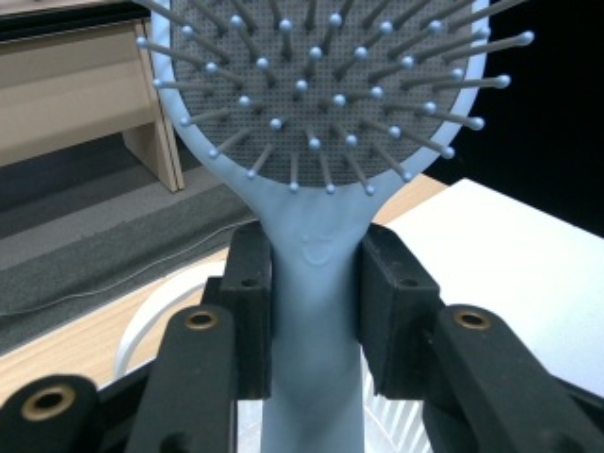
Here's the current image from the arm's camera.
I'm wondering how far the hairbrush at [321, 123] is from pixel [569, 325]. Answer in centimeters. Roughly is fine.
35 centimeters

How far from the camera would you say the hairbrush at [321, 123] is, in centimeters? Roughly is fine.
8 centimeters

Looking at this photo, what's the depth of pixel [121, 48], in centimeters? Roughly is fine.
135 centimeters

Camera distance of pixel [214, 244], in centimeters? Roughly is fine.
148 centimeters

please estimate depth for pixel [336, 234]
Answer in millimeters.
91 millimeters

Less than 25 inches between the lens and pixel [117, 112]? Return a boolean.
false

